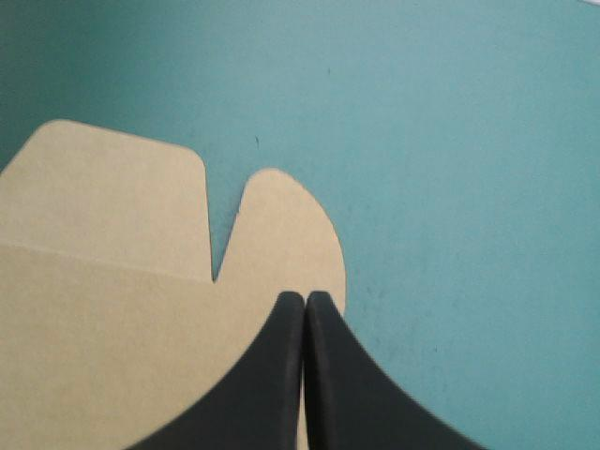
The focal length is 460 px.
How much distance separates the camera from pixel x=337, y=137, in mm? 384 mm
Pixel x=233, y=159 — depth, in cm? 36.6 cm
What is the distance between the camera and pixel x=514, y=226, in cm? 39.3 cm
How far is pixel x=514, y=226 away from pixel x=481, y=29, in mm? 182 mm
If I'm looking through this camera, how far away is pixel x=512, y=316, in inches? 14.8 in
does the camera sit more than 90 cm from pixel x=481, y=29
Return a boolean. false
